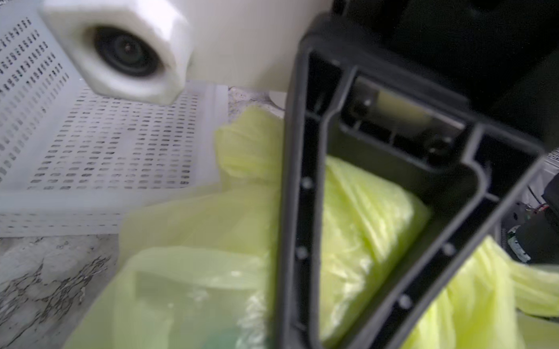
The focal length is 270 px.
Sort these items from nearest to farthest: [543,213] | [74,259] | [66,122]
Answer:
[74,259] → [543,213] → [66,122]

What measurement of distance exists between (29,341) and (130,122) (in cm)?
26.6

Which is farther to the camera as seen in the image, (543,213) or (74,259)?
(543,213)

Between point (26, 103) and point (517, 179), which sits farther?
point (26, 103)

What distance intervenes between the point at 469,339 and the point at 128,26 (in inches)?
5.02

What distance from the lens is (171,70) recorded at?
88mm

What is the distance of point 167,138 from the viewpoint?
386 millimetres

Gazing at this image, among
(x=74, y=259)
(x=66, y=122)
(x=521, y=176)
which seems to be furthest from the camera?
(x=66, y=122)

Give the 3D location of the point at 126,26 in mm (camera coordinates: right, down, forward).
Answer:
(-42, -38, 79)

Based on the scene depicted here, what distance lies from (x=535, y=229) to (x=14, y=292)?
565mm

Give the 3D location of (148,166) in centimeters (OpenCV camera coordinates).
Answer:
(-16.5, -0.8, 34.7)

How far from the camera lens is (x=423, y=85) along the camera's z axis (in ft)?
0.20

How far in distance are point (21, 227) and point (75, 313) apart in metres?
0.09

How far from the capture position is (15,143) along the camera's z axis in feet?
1.04

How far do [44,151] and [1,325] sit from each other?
0.19 metres

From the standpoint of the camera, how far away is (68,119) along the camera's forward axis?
0.38 meters

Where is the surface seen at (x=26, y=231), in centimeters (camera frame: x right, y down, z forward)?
(-22.8, 4.9, 24.9)

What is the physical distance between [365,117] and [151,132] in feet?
1.25

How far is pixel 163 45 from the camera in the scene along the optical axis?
0.08m

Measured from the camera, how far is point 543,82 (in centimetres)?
5.2

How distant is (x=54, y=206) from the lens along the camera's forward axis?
0.19 metres

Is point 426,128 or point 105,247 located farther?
point 105,247

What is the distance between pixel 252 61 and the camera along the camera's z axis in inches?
3.85
